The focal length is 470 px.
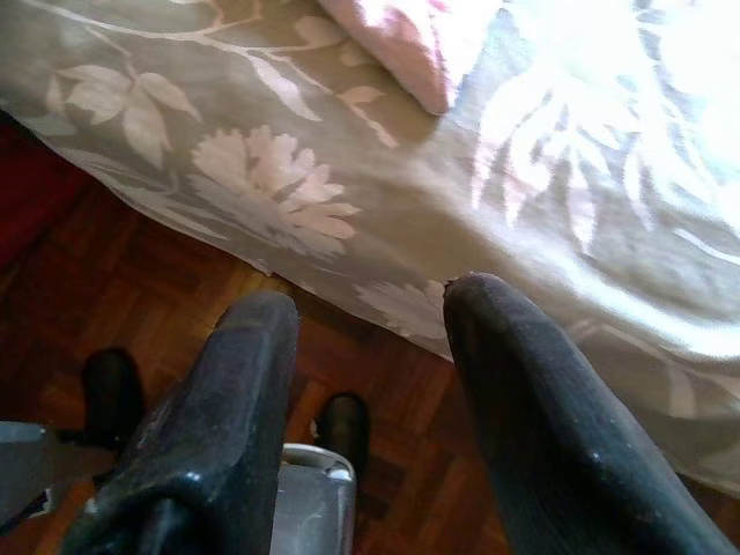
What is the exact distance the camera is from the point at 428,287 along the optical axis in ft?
0.96

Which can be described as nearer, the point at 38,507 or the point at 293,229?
the point at 293,229

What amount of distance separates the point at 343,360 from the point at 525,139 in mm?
497

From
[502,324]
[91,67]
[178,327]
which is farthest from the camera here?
[178,327]

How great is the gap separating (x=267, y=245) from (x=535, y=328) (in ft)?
0.96

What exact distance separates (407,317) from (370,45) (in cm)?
20.4

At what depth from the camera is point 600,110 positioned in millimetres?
244

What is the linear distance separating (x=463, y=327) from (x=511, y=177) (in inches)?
6.97

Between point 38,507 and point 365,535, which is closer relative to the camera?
point 38,507

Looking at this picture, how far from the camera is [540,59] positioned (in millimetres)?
241

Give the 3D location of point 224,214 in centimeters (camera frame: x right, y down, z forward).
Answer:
(-9.7, -4.1, 31.8)

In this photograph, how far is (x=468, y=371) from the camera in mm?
89

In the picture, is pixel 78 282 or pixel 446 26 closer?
pixel 446 26

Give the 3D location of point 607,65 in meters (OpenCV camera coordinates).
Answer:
(0.130, -0.111, 0.243)

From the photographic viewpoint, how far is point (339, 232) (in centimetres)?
28.1

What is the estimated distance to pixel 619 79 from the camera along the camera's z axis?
0.799ft

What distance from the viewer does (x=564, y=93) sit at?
0.24 metres

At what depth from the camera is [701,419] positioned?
0.984 feet

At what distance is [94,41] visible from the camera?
252 mm

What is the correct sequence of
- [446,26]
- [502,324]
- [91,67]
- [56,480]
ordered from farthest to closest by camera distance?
[56,480], [91,67], [446,26], [502,324]

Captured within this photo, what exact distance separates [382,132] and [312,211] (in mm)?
63

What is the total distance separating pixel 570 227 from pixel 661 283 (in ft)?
0.20

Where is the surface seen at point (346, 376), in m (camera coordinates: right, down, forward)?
(-0.028, 0.153, 0.682)
